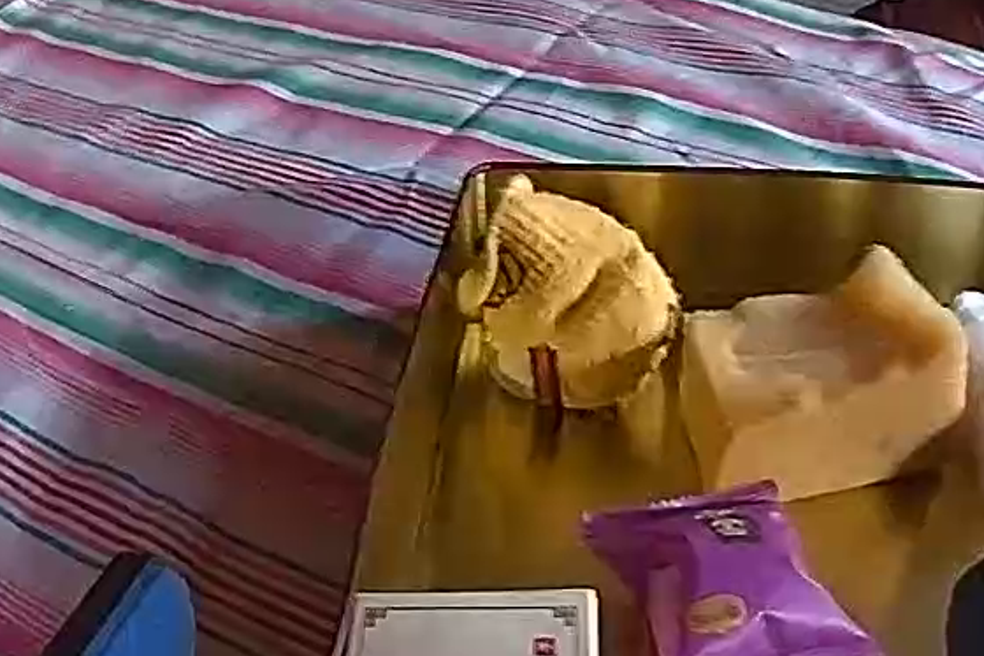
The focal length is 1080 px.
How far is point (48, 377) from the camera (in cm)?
34.6
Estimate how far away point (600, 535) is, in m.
0.273
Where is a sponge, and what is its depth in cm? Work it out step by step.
Position in the image: (800, 393)
Edge pixels: (688, 432), (963, 332)
Apparent span = √((963 − 688)² + (432 − 332)²) = 293 px
Real span ≈ 8.3 cm
Depth = focal length × real span ÷ apparent span = 1080 × 8.3 ÷ 293 = 30.6 cm
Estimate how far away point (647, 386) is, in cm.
35.0
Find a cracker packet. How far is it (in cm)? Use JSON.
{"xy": [742, 623], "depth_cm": 24.2}
